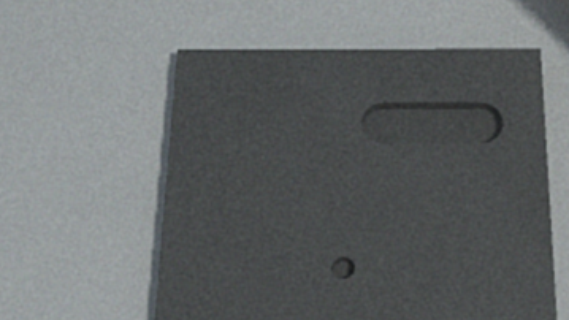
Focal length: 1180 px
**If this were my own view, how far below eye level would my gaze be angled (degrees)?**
64

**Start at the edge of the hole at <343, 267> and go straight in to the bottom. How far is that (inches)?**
0.2

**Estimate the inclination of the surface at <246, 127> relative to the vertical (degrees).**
90

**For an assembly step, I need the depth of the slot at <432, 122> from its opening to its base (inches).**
0.2

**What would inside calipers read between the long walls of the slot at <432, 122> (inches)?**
0.8

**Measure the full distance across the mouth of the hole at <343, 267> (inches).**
0.4

